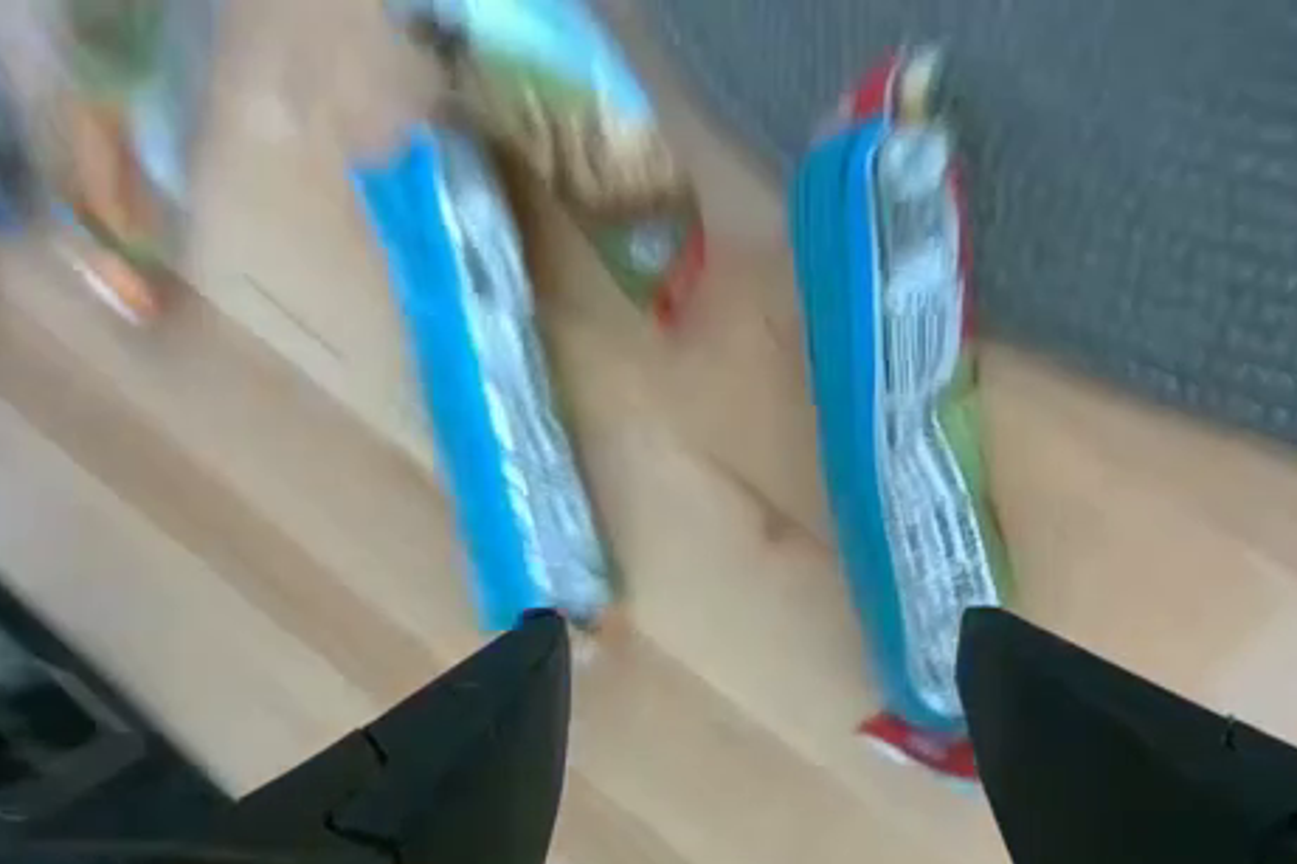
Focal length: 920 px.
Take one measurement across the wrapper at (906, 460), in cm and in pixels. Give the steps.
Physical size ≈ 12.6 cm
Opposite edges: (859, 85), (945, 769)
Size in pixels = √((945 - 859)² + (769 - 85)²) = 689 px
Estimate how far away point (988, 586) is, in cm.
16.5
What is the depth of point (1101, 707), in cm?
7.7
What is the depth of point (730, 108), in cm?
18.0
